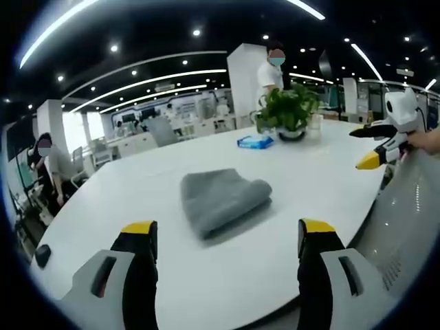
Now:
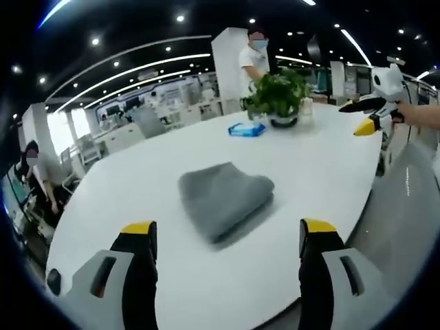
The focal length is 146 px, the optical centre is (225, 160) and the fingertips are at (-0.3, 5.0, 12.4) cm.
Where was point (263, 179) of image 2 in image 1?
[261, 183]
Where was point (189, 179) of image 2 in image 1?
[190, 180]
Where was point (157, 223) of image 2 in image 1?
[158, 222]
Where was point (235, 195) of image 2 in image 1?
[232, 196]
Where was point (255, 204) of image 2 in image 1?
[251, 204]
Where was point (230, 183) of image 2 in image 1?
[229, 185]
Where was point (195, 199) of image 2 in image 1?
[193, 198]
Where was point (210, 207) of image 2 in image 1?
[206, 206]
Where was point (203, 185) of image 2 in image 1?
[202, 187]
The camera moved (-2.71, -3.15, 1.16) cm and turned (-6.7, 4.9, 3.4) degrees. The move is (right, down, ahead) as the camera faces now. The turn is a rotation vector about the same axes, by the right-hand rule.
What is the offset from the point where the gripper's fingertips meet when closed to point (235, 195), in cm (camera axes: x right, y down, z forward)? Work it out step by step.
Same point in image 1: (232, 196)
Lens distortion: small
Corrected for the turn = (232, 196) rotated by (6.7, -4.9, -3.4) degrees = (221, 178)
Disparity in y = 178 - 195 = -17 px
Pixels from centre = 178 - 160 = 18 px
Depth = (focal length * move down - pixels from centre * move ahead) / disparity = (146 * (-3.15) - 18 * 1.16) / (-17) = (-459.9 - 20.88) / (-17) = -480.78 / (-17) = 28.3 cm
Right of the camera = (x - centre x) * depth / focal length = (235 - 225) * 28.3 / 146 = 1.9 cm
Down from the camera = (y - centre y) * depth / focal length = (195 - 160) * 28.3 / 146 = 6.8 cm
From the fingertips = (right, down, depth) - fingertips = (1.9, 6.8, 28.3) - (-0.3, 5.0, 12.4) = (2.2, 1.8, 15.9) cm
Is that point where the fingertips would close? no
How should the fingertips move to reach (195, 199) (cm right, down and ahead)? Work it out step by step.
Same point in image 1: (193, 198)
Lens distortion: small
Corrected for the turn = (193, 198) rotated by (6.7, -4.9, -3.4) degrees = (182, 183)
Disparity in y = 183 - 199 = -16 px
Pixels from centre = 183 - 160 = 23 px
Depth = (focal length * move down - pixels from centre * move ahead) / disparity = (146 * (-3.15) - 23 * 1.16) / (-16) = (-459.9 - 26.68) / (-16) = -486.58 / (-16) = 30.4 cm
Right of the camera ≈ -6.4 cm
Down from the camera ≈ 8.3 cm
From the fingertips = (right, down, depth) - fingertips = (-6.4, 8.3, 30.4) - (-0.3, 5.0, 12.4) = (-6.1, 3.3, 18.0) cm
Is that point where the fingertips would close? no
